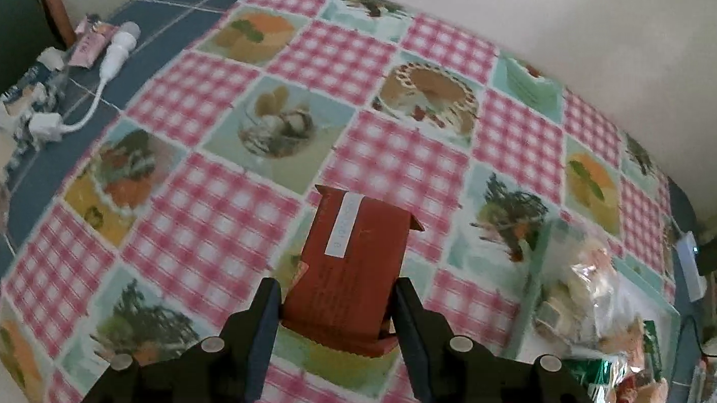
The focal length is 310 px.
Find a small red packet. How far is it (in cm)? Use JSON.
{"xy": [335, 305], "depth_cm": 10.9}
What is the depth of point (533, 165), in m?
0.30
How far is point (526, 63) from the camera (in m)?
0.35
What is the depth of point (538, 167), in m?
0.30
